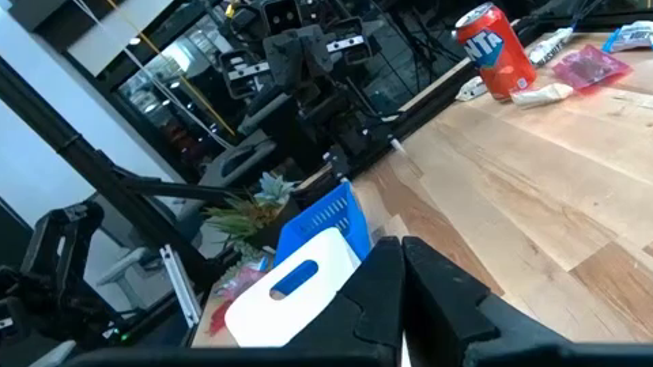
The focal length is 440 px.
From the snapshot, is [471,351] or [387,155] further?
[387,155]

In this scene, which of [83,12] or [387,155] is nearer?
[387,155]

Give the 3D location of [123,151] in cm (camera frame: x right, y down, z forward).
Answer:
(-152.4, -24.3, 345.4)

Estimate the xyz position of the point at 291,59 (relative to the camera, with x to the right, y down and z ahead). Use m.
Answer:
(-0.038, -0.140, 0.498)

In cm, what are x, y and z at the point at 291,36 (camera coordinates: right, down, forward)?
(-4.2, -18.5, 55.5)

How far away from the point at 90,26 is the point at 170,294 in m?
3.370

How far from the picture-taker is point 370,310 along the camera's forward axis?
0.068 meters

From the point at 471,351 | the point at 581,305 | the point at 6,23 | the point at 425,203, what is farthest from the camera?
the point at 6,23

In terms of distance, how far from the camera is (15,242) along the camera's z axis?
2189mm

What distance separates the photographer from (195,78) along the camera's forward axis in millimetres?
3707

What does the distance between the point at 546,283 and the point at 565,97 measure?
0.924 ft

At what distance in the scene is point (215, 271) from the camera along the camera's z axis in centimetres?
81.9

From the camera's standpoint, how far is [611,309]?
0.840 feet

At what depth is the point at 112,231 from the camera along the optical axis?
303.9cm

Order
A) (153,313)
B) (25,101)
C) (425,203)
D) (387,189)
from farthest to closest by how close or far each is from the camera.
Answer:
(153,313) > (25,101) > (387,189) > (425,203)

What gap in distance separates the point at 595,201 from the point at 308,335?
34.8cm

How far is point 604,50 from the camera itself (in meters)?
0.502

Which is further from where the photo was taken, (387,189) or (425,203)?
(387,189)

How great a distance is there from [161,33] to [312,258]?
143.94 inches

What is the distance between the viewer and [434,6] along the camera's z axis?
3.448 m

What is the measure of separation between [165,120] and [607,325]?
12.540ft

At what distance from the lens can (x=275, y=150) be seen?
49.23 inches

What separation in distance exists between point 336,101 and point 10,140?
254.4cm
